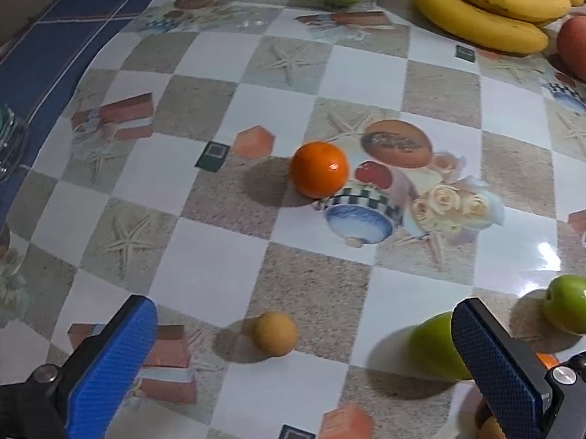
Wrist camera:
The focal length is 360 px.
Put a dot at the midpoint of the orange near (319,169) and the green mango: is the orange near (319,169) to the dot's left or right?
A: right
B: left
B
Does the right half of the photo contain more or less of the green mango than the left half?
A: more
B: less
A
